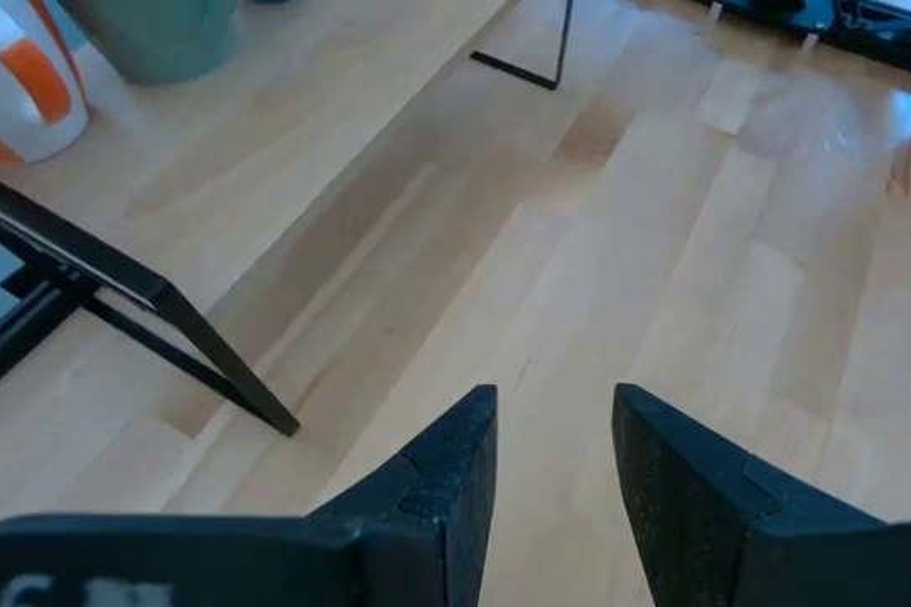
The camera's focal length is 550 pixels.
From the camera's view, which of left or right makes the statement 'the orange mug seen at [22, 112] lies to the ___ of the green mug seen at [166, 39]' untrue?
Answer: right
Which way would a fan aimed from the orange mug seen at [22, 112] at the green mug seen at [166, 39] push the air, left or right as seen by the camera?
Answer: right
